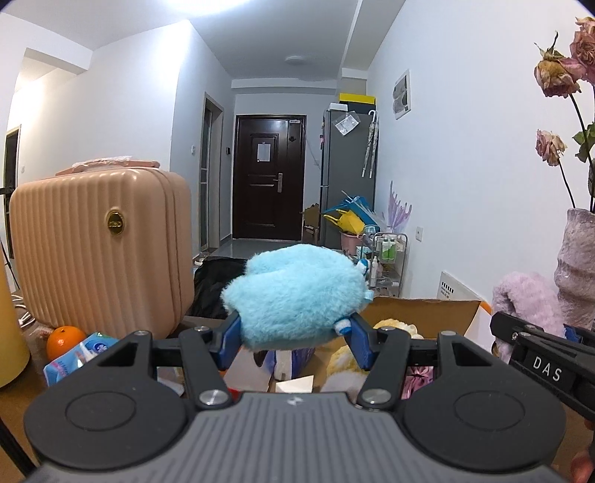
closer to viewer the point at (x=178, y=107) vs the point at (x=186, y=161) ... The point at (x=178, y=107)
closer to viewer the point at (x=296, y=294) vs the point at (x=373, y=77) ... The point at (x=296, y=294)
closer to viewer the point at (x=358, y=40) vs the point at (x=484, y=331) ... The point at (x=484, y=331)
